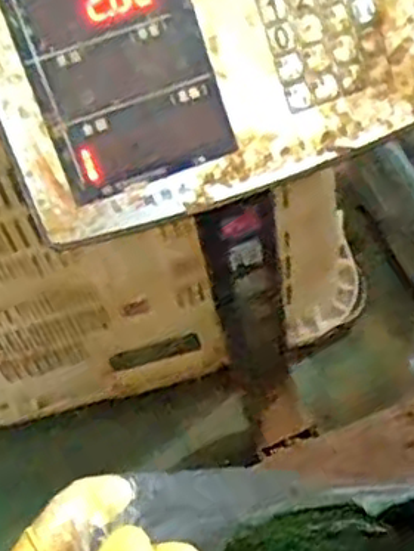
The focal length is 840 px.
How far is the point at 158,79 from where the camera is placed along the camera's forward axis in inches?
17.98

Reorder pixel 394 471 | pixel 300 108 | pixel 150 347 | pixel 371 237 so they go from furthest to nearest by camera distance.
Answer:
pixel 371 237 > pixel 150 347 > pixel 394 471 > pixel 300 108

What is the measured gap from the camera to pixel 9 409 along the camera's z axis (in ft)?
2.872

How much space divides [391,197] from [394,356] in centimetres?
17.8

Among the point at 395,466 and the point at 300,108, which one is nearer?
the point at 300,108

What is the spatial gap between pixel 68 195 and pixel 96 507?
181mm

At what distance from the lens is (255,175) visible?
1.541 feet

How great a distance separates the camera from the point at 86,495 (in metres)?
0.345

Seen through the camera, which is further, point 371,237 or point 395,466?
point 371,237

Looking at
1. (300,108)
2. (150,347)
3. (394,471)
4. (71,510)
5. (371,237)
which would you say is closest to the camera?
(71,510)

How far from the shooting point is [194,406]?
0.899 m

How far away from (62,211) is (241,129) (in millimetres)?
107

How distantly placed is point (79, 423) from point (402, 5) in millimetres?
603

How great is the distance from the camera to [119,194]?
1.515 feet

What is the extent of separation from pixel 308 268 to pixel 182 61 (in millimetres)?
430

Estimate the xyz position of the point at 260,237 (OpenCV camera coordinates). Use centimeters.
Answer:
(4.0, -2.7, 62.0)

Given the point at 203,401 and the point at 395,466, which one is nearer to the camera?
the point at 395,466

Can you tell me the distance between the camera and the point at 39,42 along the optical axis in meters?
0.443

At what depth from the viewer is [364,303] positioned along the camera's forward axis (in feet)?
3.040

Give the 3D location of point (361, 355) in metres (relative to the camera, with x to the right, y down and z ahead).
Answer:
(0.169, 0.088, 0.905)

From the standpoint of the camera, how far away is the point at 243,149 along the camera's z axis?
466 millimetres

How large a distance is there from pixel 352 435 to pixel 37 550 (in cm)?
49.0

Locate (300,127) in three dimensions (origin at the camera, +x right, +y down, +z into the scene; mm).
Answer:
(52, -80, 468)
